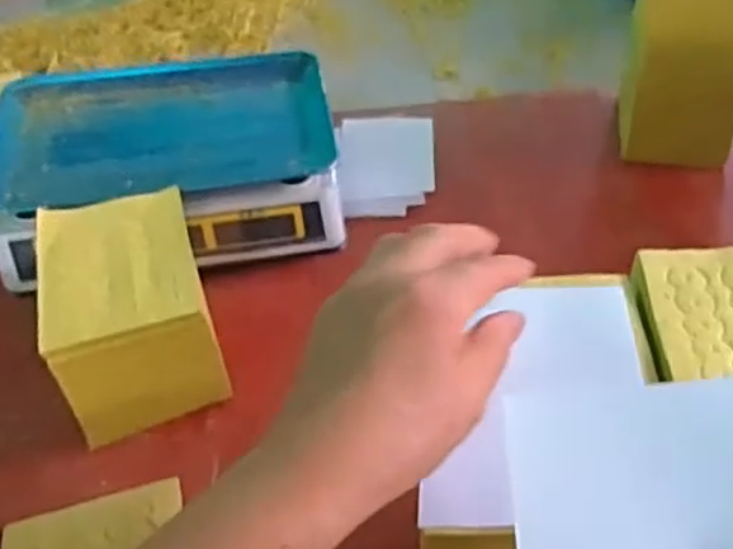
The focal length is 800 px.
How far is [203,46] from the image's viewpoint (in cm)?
283.3

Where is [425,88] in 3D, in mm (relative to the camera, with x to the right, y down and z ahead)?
(191, -581, 2484)

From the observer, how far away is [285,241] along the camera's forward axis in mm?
777

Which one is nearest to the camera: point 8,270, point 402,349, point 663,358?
point 402,349

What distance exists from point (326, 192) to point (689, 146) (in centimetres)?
40.3

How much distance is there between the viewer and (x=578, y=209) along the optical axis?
839mm

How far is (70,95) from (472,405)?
711 mm

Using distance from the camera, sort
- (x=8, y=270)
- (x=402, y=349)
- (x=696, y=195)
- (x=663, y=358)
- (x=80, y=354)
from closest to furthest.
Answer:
(x=402, y=349)
(x=663, y=358)
(x=80, y=354)
(x=8, y=270)
(x=696, y=195)

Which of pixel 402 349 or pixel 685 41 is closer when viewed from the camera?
pixel 402 349

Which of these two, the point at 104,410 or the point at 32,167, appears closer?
the point at 104,410

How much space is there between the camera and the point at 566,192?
0.856 m

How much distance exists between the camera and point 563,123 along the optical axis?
0.932m

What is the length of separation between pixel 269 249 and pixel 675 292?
0.440 metres

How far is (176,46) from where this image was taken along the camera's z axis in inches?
111.16

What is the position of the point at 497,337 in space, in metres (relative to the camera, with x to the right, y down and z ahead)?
(0.056, 0.027, 0.333)

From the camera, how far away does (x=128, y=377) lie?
623 millimetres

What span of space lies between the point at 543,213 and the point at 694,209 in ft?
0.536

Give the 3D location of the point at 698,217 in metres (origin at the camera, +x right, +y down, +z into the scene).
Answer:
(0.355, -0.061, 0.817)

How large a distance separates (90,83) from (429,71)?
185.3 cm

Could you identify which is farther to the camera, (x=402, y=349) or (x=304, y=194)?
(x=304, y=194)

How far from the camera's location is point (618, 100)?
37.85 inches

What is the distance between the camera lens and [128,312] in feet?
2.025

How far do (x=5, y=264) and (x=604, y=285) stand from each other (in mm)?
552
